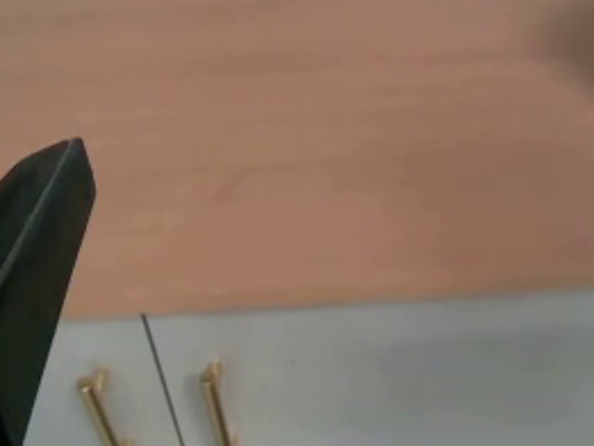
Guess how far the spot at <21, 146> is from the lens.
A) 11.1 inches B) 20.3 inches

B) 20.3 inches

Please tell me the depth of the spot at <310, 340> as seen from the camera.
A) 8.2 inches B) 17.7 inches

B) 17.7 inches

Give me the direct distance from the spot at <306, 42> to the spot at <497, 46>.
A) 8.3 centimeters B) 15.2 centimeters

B) 15.2 centimeters

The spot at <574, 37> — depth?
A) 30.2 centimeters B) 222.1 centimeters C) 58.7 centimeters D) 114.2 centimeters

C) 58.7 centimeters

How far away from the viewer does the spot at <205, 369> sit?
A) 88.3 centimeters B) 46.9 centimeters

B) 46.9 centimeters

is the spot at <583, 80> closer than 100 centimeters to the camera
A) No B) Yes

B) Yes

